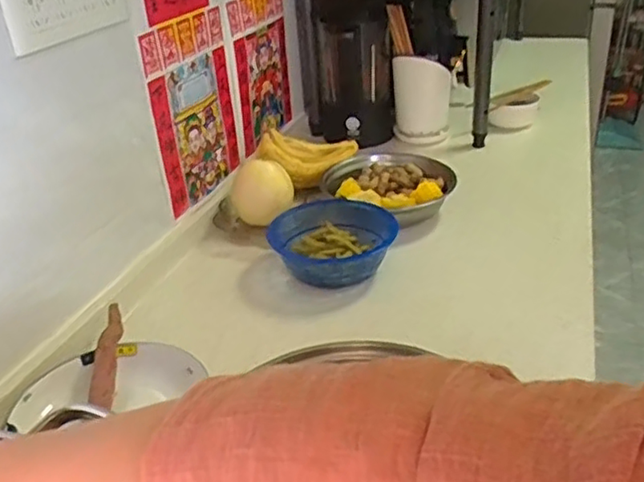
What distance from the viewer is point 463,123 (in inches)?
56.50

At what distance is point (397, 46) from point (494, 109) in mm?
256

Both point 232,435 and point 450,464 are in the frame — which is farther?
point 232,435

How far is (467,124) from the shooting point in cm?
143.1

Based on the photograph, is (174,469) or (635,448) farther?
(174,469)

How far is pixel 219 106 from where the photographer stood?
104.1 centimetres

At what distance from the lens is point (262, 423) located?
0.202 metres

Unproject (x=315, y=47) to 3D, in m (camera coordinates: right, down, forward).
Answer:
(-0.013, -0.395, 1.303)

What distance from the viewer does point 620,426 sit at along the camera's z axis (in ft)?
0.511

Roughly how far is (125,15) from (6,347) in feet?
1.372

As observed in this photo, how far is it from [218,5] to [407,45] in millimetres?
395

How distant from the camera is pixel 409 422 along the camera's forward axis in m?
0.191

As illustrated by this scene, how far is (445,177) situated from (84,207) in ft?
1.859

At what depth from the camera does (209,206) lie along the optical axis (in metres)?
1.039

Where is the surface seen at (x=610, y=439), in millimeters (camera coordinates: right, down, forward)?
(70, 48, 154)

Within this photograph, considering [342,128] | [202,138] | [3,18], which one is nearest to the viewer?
[3,18]

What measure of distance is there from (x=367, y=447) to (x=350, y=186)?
2.875ft

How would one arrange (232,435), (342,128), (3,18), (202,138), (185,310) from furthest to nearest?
(342,128) > (202,138) > (185,310) > (3,18) > (232,435)

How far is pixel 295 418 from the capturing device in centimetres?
20.0

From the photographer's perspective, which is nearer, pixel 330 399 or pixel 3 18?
pixel 330 399

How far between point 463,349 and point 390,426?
1.942 ft

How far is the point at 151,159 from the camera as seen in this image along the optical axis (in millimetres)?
889

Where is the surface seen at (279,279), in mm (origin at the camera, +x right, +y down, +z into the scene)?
(-59, 54, 890)
